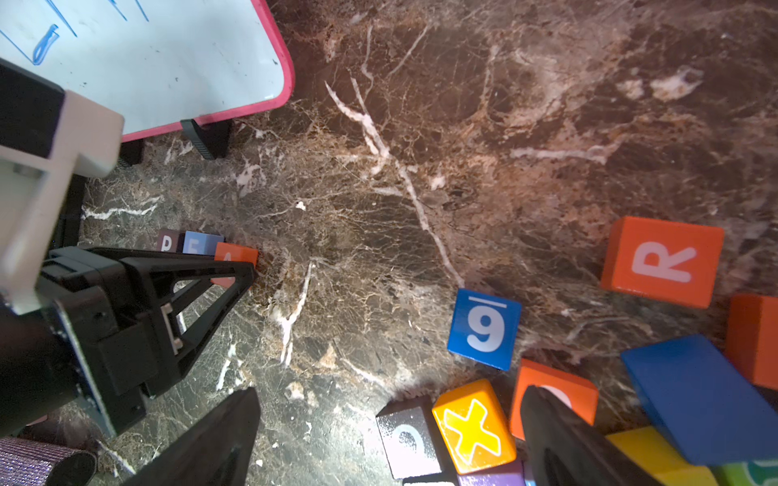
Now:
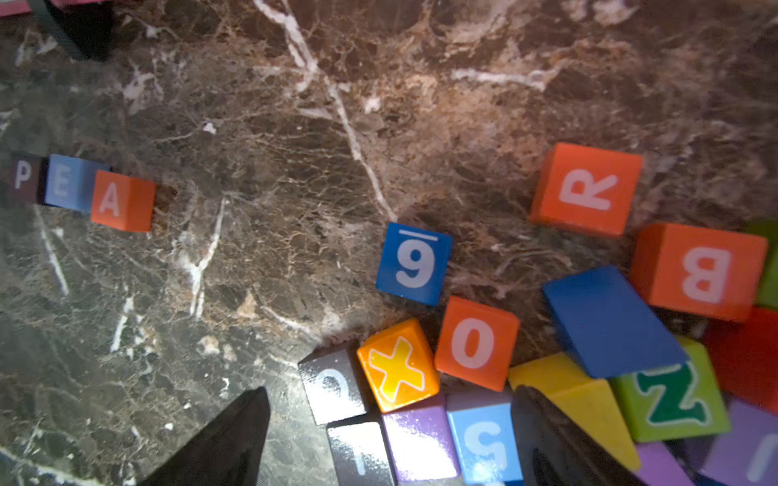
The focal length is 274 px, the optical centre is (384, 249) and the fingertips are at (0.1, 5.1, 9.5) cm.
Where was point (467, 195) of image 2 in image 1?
[532, 261]
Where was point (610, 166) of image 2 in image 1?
[686, 239]
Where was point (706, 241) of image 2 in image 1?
out of view
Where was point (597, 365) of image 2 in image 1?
[692, 445]
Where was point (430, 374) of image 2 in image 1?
[505, 440]
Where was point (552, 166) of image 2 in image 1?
[621, 238]
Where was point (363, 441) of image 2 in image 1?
out of view
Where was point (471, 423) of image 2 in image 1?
out of view
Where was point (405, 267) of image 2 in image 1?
[475, 331]
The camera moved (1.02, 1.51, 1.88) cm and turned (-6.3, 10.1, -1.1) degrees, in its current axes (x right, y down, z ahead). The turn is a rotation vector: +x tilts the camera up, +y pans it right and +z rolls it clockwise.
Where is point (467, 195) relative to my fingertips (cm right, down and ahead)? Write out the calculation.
Same point in image 1: (532, 261)
Lens distortion: small, but non-square pixels can throw off triangulation
Estimated depth ≈ 13.0 cm
Right of the camera ≈ 3.9 cm
Down from the camera ≈ -2.4 cm
Offset = (right, down, depth) − fingertips = (3.9, -2.4, 13.0) − (0.1, 5.1, 9.5) = (3.8, -7.5, 3.5) cm
Between the fingers? no
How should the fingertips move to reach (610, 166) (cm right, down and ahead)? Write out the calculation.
Same point in image 1: (686, 239)
Lens distortion: small, but non-square pixels can throw off triangulation
Estimated depth ≈ 10.4 cm
Right of the camera ≈ 8.6 cm
Down from the camera ≈ -3.0 cm
Offset = (right, down, depth) − fingertips = (8.6, -3.0, 10.4) − (0.1, 5.1, 9.5) = (8.5, -8.1, 0.9) cm
Between the fingers? no
